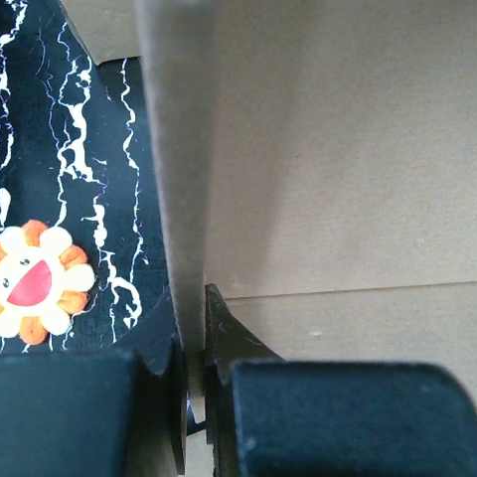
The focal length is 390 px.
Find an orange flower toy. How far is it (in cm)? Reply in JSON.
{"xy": [40, 273], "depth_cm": 22.2}
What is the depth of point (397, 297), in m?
0.197
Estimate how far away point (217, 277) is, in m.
0.194
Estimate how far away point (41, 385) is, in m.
0.035
